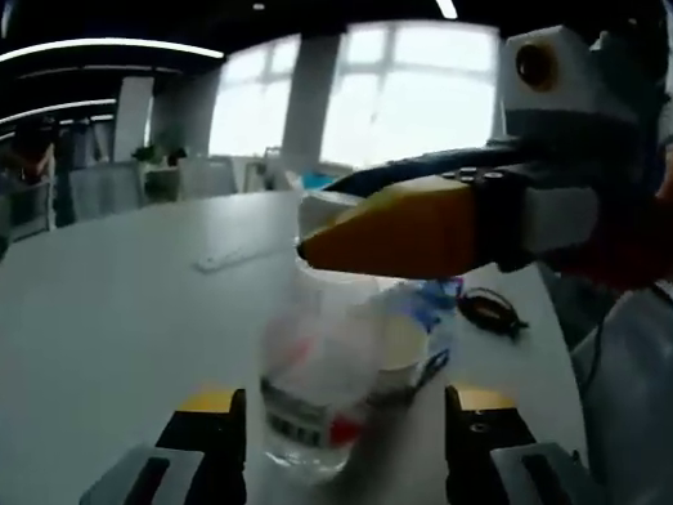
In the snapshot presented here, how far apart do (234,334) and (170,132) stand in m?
5.987

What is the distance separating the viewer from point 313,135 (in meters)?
2.962

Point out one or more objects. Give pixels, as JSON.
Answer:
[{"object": "clear plastic bottle", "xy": [312, 387]}, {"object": "bench", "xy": [93, 344]}]

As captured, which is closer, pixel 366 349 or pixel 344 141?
pixel 366 349

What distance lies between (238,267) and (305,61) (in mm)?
3370

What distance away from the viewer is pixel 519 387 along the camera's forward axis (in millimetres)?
237

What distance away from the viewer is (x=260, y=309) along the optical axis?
332 millimetres

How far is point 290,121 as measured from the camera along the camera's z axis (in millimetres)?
3076

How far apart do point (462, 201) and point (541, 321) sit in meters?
0.494

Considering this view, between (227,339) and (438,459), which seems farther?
(227,339)

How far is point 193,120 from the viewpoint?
4036 mm

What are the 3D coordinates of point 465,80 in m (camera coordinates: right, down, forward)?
(1.194, -1.643, 1.993)

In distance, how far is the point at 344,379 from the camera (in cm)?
9.7

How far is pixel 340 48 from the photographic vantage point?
2.523 metres

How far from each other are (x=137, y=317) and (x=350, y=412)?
0.296 meters

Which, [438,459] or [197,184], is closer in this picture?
[438,459]

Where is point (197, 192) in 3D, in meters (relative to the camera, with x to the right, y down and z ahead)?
(-0.798, -0.358, 1.408)

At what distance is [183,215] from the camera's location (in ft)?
2.305
